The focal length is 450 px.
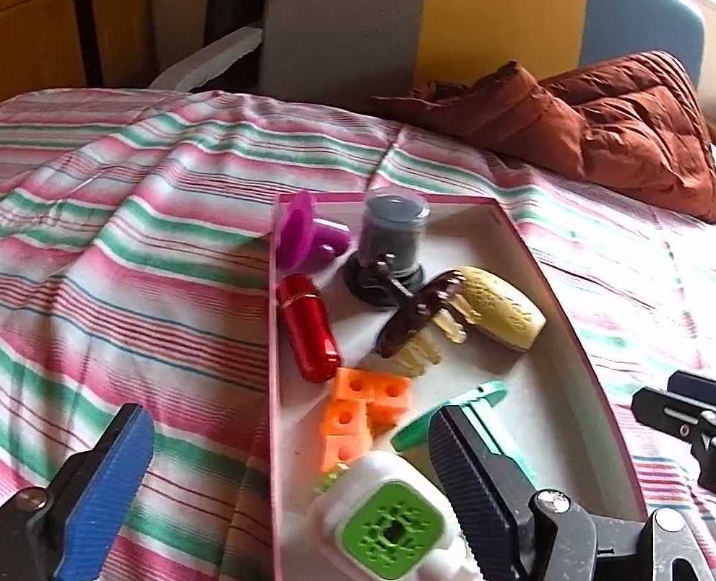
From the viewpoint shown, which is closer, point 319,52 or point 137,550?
point 137,550

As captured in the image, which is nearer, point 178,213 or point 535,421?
point 535,421

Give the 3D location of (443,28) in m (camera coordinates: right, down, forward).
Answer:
(0.215, -0.594, 0.890)

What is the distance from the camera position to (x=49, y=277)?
298mm

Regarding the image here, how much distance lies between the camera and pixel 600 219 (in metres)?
0.430

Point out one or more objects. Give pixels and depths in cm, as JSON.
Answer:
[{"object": "rust quilted jacket", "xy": [605, 125], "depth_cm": 49.5}, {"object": "pink-rimmed white tray", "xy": [566, 333], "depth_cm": 28.1}, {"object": "red capsule", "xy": [309, 337], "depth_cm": 25.8}, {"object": "grey jar", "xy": [394, 226], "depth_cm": 27.8}]

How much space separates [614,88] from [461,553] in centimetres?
70.6

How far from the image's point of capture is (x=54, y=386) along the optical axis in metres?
0.230

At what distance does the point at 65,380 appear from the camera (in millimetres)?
233

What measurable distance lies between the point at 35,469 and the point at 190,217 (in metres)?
0.249

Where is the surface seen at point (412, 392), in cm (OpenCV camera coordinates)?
(3.2, 5.9, 25.3)

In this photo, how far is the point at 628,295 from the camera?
34.6 centimetres

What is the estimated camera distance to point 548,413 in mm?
251

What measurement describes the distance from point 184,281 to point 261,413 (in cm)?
12.8

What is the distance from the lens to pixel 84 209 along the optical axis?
0.368 m

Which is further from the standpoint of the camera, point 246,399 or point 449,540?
point 246,399

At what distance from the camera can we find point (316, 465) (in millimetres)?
224

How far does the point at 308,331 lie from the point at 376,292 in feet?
0.211
